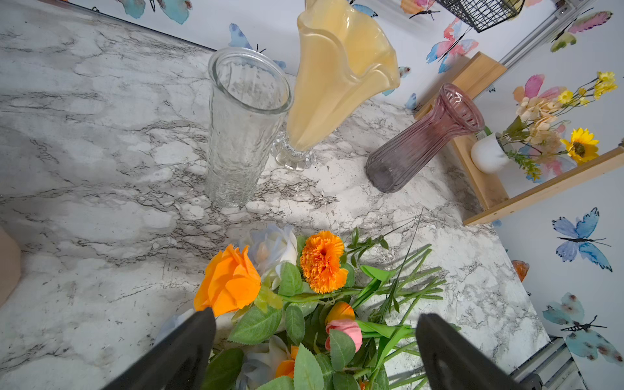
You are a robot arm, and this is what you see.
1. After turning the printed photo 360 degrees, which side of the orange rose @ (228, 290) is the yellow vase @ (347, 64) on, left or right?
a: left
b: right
b: right
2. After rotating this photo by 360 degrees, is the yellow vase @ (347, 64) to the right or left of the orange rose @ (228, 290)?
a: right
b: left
a: right
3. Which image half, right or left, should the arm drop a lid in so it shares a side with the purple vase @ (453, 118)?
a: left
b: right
b: right
